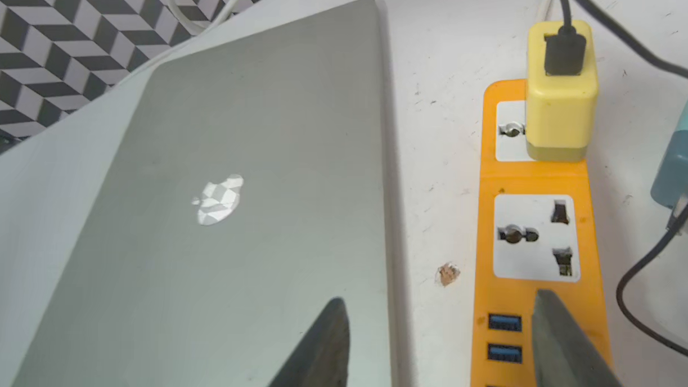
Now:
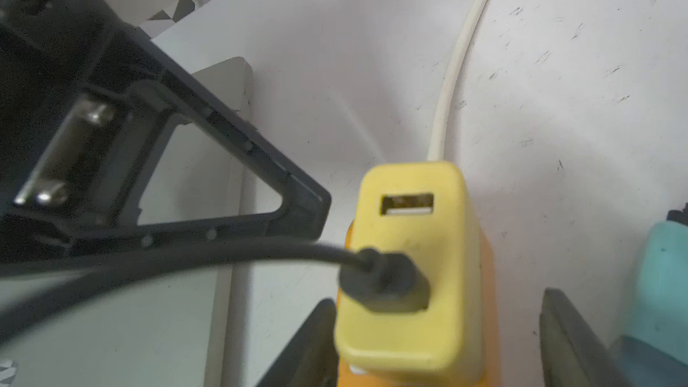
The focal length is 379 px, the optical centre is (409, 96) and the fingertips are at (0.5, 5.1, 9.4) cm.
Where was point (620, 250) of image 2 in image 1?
[667, 120]
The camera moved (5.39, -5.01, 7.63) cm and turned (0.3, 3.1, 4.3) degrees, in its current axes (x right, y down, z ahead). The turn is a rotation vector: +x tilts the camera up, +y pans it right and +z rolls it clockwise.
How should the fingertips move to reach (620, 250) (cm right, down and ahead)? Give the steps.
Same point in image 1: (667, 120)
Lens distortion: small
Corrected for the turn = (667, 120) rotated by (-0.3, -3.1, -4.3) degrees = (639, 103)
Parallax in y = 103 - 250 = -147 px
Pixels from centre = 103 - 96 = 7 px
Depth = (focal length · move down - pixels from centre · move ahead) / parallax = (379 · (-5.01) - 7 · 7.63) / (-147) = (-1898.79 - 53.41) / (-147) = -1952.2 / (-147) = 13.3 cm
Right of the camera ≈ 7.4 cm
Down from the camera ≈ 5.0 cm
From the fingertips = (right, down, depth) - fingertips = (7.4, 5.0, 13.3) - (0.5, 5.1, 9.4) = (6.9, -0.1, 3.9) cm
If I closed now, would that point be between the fingertips? no
